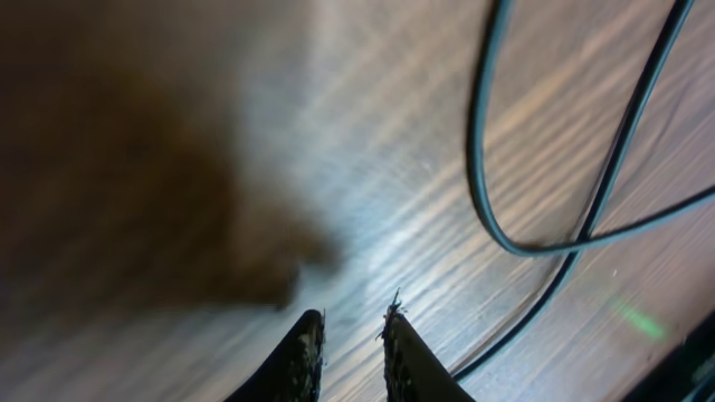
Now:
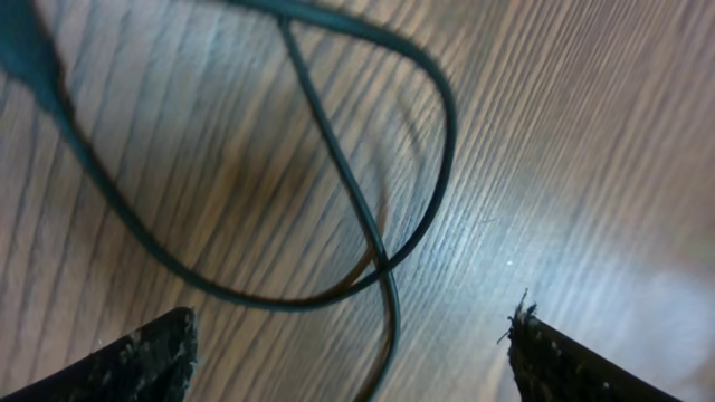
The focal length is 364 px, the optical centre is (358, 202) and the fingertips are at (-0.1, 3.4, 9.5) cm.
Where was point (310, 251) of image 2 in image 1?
[550, 195]
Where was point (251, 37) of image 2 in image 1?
out of view
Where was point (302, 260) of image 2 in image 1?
[540, 200]
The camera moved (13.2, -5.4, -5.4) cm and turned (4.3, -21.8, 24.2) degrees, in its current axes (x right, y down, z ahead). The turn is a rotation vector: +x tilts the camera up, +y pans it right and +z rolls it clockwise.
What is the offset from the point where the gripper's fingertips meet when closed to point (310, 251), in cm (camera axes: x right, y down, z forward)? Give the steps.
In image 1: (550, 195)
Lens distortion: small
With the camera's turn undone = (550, 195) rotated by (-4.3, 21.8, -24.2) degrees = (753, 84)
Parallax in x = 753 − 310 = 443 px
Pixels from centre = 753 − 358 = 395 px
Depth = (focal length × move right − pixels from centre × move ahead) / parallax = (364 × 13.2 − 395 × (-5.4)) / 443 = (4804.8 − (-2133)) / 443 = 6937.8 / 443 = 15.7 cm
Right of the camera = (x − centre x) × depth / focal length = (310 − 358) × 15.7 / 364 = -2.1 cm
Down from the camera = (y − centre y) × depth / focal length = (251 − 202) × 15.7 / 364 = 2.1 cm
Offset = (right, down, depth) − fingertips = (-2.1, 2.1, 15.7) − (-0.1, 3.4, 9.5) = (-2.0, -1.3, 6.2) cm
Is that point where the fingertips would close? no
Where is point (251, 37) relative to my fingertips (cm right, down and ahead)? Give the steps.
In image 1: out of view, so can't triangulate
Depth by eye ≈ 13.1 cm
Right of the camera = (x − centre x) × depth / focal length = (251 − 358) × 13.1 / 364 = -3.9 cm
Down from the camera = (y − centre y) × depth / focal length = (37 − 202) × 13.1 / 364 = -5.9 cm
Offset = (right, down, depth) − fingertips = (-3.9, -5.9, 13.1) − (-0.1, 3.4, 9.5) = (-3.8, -9.3, 3.6) cm
Is that point where the fingertips would close? no
